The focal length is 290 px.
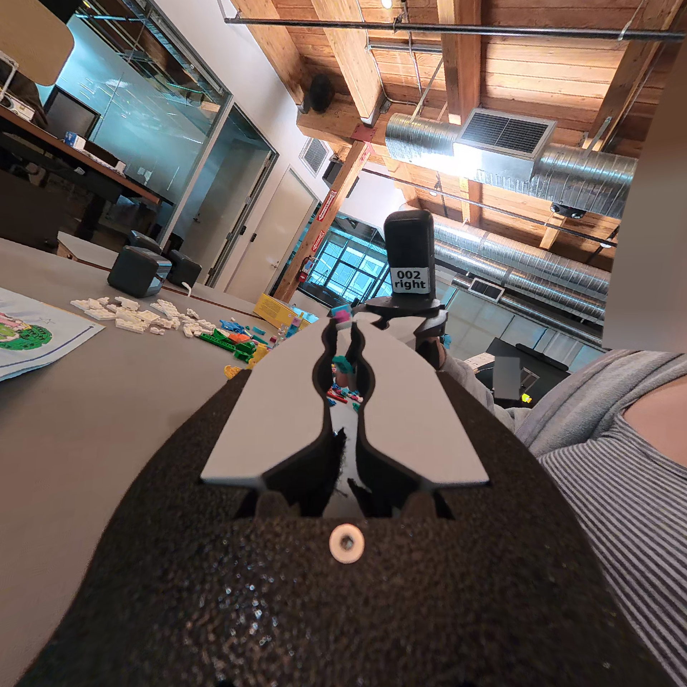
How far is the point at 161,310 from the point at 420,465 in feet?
1.45

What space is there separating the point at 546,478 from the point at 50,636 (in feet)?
0.49

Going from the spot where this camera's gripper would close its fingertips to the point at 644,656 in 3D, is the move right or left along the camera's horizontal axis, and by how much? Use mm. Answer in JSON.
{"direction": "right", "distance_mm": 43}

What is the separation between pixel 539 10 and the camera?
211.5cm

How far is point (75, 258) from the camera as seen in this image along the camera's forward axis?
43.0cm

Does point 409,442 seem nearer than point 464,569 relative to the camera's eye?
No

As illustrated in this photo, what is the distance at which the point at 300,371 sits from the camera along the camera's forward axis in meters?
0.09

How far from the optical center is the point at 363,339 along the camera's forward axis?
0.11 meters

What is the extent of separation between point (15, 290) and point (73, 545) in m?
0.27

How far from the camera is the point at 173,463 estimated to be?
66mm

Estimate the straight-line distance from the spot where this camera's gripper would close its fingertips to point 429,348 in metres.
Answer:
0.12

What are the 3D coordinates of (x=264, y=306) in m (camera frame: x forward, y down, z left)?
(0.792, -0.103, 0.218)

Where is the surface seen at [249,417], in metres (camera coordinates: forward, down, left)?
(0.078, 0.020, 0.025)

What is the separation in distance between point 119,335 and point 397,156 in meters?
3.65

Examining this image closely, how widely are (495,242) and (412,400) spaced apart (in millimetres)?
5347

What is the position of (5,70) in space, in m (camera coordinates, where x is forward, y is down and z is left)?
(1.053, -0.997, 1.235)

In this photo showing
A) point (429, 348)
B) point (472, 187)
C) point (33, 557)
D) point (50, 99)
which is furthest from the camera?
point (472, 187)

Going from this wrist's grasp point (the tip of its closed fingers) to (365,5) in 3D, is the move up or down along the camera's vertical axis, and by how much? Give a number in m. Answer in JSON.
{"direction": "up", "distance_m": 3.208}

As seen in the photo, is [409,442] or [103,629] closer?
[103,629]

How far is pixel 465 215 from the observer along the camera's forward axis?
470.2cm

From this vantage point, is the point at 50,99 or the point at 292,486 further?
the point at 50,99

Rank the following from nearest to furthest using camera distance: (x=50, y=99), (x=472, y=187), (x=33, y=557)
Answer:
(x=33, y=557)
(x=50, y=99)
(x=472, y=187)

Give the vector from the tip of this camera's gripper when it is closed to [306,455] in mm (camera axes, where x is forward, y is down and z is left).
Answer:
(-75, 36, 9)

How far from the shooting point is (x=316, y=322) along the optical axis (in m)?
0.12

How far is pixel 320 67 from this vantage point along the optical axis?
3774mm

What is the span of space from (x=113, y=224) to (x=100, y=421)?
185.78 inches

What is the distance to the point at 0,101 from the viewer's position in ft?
3.88
